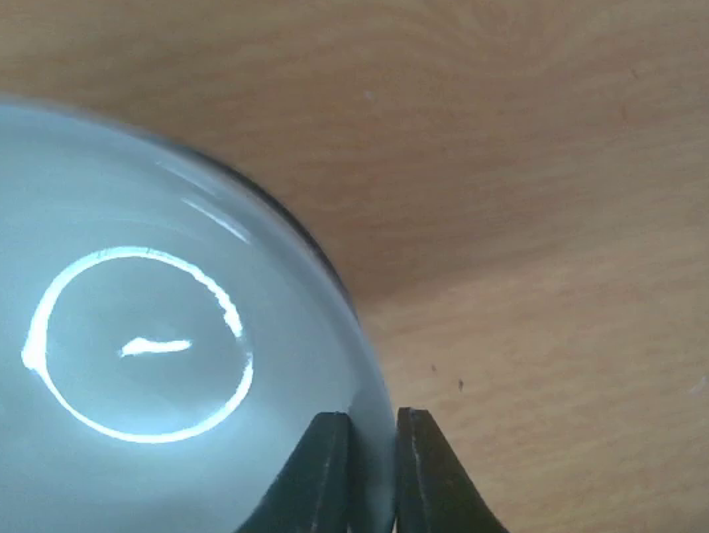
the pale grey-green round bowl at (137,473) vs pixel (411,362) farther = pixel (411,362)
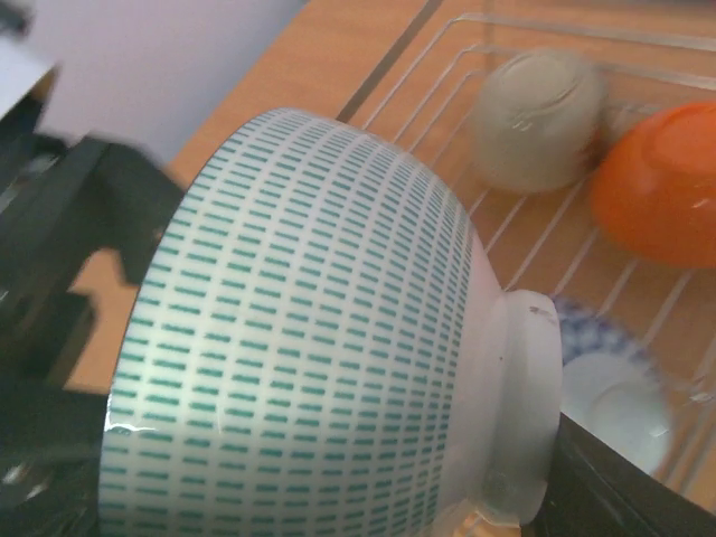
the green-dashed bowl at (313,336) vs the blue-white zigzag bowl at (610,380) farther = blue-white zigzag bowl
